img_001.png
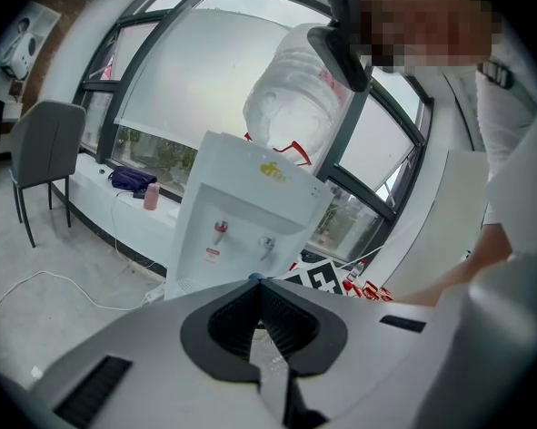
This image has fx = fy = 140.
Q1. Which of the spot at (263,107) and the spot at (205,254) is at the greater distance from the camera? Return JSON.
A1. {"estimate": "spot at (205,254)"}

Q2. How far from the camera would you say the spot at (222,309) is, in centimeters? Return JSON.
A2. {"estimate_cm": 6.4}

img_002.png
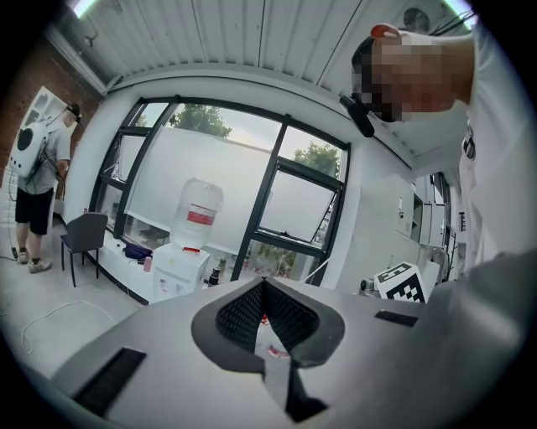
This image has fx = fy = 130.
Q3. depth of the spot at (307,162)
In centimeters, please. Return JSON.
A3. {"estimate_cm": 149.2}

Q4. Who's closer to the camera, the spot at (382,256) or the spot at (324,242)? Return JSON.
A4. {"estimate": "spot at (382,256)"}

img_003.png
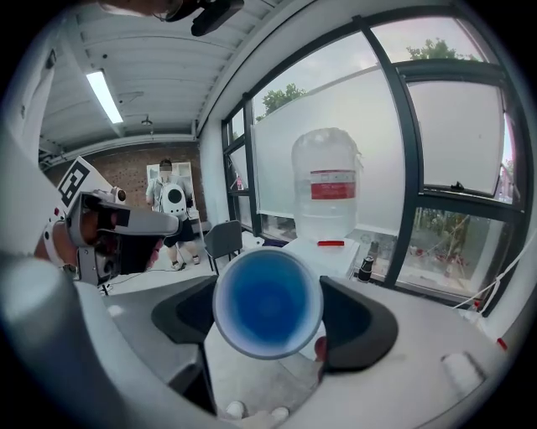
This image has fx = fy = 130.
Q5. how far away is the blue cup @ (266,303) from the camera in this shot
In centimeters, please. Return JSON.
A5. {"estimate_cm": 8.6}

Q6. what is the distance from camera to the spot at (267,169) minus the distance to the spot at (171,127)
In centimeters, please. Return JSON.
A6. {"estimate_cm": -64.8}

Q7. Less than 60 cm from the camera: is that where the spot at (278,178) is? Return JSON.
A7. {"estimate": false}

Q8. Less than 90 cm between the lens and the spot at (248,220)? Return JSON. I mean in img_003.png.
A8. {"estimate": false}

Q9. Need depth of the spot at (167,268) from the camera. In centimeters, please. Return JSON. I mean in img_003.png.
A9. {"estimate_cm": 168.4}

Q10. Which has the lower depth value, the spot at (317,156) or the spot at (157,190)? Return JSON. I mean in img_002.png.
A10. {"estimate": "spot at (157,190)"}

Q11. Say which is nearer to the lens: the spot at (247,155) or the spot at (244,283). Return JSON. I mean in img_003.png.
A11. {"estimate": "spot at (244,283)"}

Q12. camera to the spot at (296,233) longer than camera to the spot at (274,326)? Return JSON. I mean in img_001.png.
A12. {"estimate": true}

